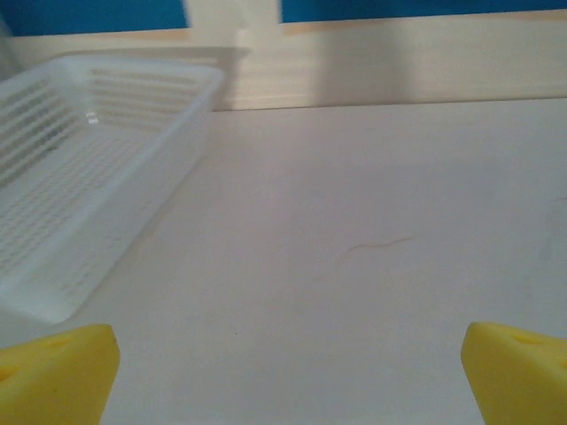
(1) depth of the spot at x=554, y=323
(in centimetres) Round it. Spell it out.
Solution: twenty-eight centimetres
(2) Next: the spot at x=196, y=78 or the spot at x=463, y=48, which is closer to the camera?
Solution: the spot at x=196, y=78
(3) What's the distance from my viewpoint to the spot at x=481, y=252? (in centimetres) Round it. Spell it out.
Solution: thirty-four centimetres
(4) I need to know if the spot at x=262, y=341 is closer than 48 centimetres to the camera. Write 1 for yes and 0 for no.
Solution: 1
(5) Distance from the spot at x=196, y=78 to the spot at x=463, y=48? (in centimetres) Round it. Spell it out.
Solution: thirty-eight centimetres
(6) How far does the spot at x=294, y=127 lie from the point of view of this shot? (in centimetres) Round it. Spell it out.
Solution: fifty-one centimetres
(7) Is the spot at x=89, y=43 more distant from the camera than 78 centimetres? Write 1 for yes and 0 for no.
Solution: 0
